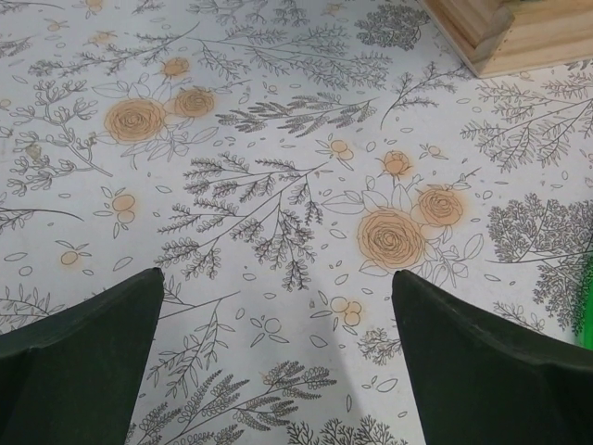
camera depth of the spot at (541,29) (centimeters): 28.0
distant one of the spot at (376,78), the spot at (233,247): spot at (376,78)
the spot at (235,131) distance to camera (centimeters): 26.3
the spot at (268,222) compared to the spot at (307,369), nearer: spot at (307,369)
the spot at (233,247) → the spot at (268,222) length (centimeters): 2.6
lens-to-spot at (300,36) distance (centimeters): 31.6
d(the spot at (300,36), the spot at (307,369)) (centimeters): 25.1
